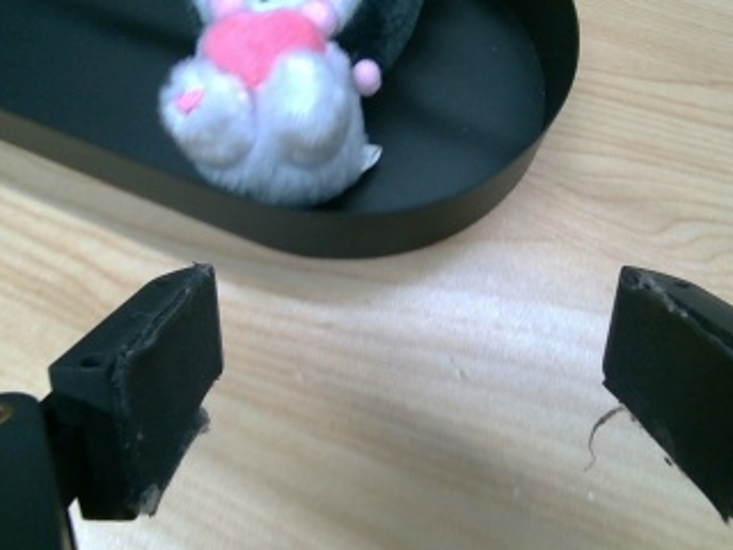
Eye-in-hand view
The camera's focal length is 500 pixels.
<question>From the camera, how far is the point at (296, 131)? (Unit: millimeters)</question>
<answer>About 124 millimeters.</answer>
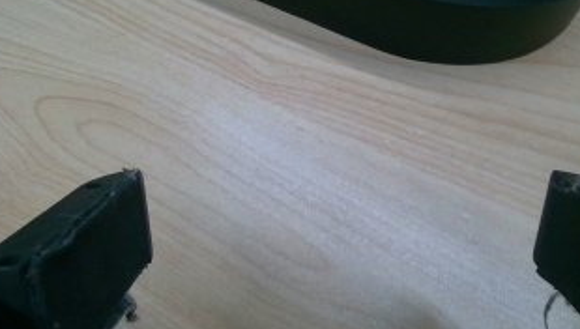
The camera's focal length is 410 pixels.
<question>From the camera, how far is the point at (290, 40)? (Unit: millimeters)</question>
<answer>About 176 millimeters.</answer>
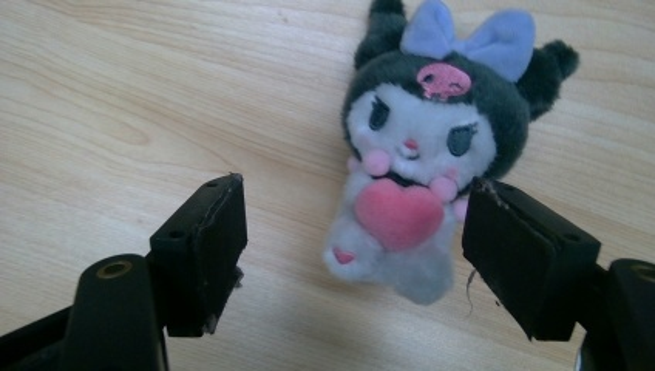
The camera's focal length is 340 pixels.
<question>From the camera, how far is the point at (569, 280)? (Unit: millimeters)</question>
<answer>About 67 millimeters.</answer>
